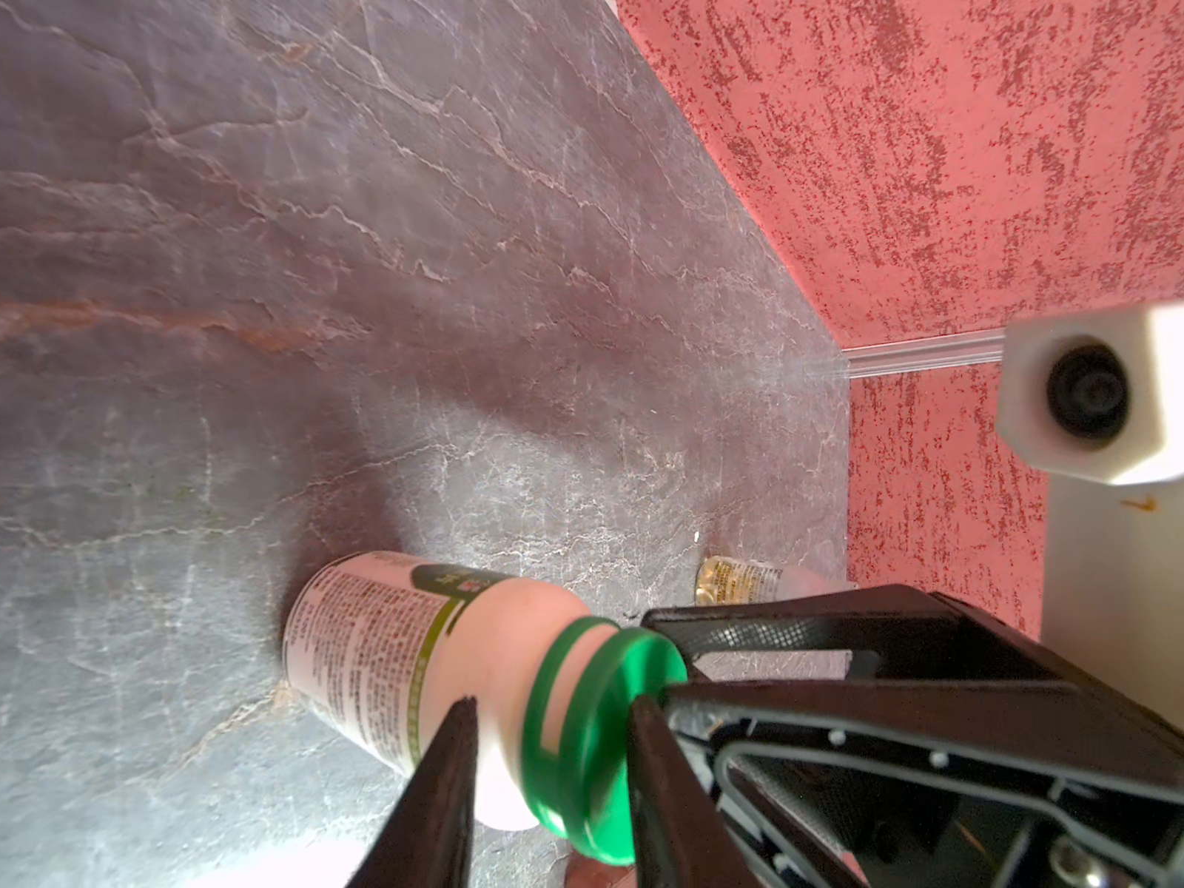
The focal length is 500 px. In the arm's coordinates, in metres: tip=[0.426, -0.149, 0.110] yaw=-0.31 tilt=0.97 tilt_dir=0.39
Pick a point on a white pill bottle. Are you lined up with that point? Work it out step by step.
White pill bottle: pixel (412, 633)
Going straight down, the gripper lands at: (548, 730)
Offset right in the image ≈ -0.003 m
Offset up in the image ≈ 0.010 m
Image right, in the arm's axes = (cos(yaw), sin(yaw)) = (cos(-0.31), sin(-0.31)) = (0.952, -0.305)
Image up, in the arm's axes = (-sin(yaw), cos(yaw)) = (0.305, 0.952)
Move = offset right × image right + offset up × image up = -0.003 × (0.952, -0.305) + 0.010 × (0.305, 0.952) = (0.000, 0.010) m
Target = tip + move = (0.426, -0.149) + (0.000, 0.010) = (0.426, -0.139) m
Distance to move = √(0.000² + 0.010²) = 0.010 m
Lined up (within 0.02 m)? 0.010 < 0.02, so yes
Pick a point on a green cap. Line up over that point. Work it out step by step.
Green cap: pixel (575, 784)
Going straight down, the gripper lands at: (548, 730)
Offset right in the image ≈ -0.001 m
Offset up in the image ≈ -0.006 m
Image right, in the arm's axes = (cos(yaw), sin(yaw)) = (cos(-0.31), sin(-0.31)) = (0.952, -0.305)
Image up, in the arm's axes = (-sin(yaw), cos(yaw)) = (0.305, 0.952)
Move = offset right × image right + offset up × image up = -0.001 × (0.952, -0.305) + (-0.006) × (0.305, 0.952) = (-0.003, -0.005) m
Target = tip + move = (0.426, -0.149) + (-0.003, -0.005) = (0.423, -0.154) m
Distance to move = √((-0.003)² + (-0.005)²) = 0.006 m
Lined up before the move (within 0.02 m)? 0.006 < 0.02, so yes
